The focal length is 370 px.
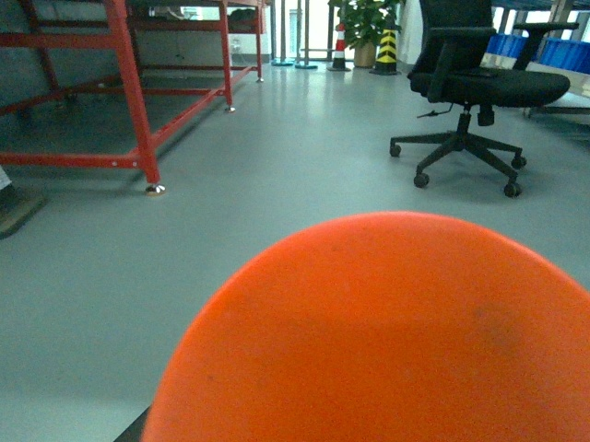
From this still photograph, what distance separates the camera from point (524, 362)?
0.088 m

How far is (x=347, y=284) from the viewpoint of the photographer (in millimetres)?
101

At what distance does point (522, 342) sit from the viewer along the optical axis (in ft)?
0.294

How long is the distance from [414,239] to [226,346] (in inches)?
2.33

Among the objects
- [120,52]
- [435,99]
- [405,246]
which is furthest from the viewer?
[435,99]

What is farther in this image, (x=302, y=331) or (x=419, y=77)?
(x=419, y=77)

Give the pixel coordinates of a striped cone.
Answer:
(386, 47)

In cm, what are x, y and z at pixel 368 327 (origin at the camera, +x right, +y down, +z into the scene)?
(1.7, 2.6, 9.7)

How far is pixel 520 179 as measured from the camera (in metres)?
1.684

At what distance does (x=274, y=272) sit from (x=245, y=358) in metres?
0.024

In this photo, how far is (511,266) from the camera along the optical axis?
0.098 meters

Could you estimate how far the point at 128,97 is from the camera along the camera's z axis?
4.140 feet

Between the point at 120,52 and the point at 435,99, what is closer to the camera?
the point at 120,52

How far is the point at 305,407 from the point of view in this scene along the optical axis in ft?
0.285

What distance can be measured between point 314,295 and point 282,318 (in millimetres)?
11

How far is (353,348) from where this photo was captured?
3.70 inches

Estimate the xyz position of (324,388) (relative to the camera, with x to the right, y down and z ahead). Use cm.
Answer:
(0.5, 3.9, 8.9)
